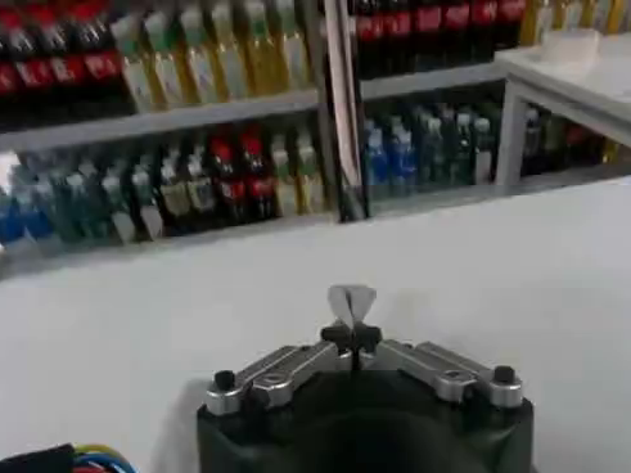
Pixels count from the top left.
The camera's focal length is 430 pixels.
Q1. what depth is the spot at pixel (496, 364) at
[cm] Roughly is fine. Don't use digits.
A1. twenty-three centimetres

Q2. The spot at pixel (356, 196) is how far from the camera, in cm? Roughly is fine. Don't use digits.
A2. one hundred six centimetres

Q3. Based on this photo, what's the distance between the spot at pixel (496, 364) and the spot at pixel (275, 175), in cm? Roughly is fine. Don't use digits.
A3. ninety-six centimetres

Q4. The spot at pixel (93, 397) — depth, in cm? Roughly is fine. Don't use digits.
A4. twenty-five centimetres

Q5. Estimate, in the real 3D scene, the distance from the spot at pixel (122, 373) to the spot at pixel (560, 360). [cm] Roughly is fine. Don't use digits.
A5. twenty-five centimetres

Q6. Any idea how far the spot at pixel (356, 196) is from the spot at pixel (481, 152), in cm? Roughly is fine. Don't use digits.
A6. thirty-nine centimetres

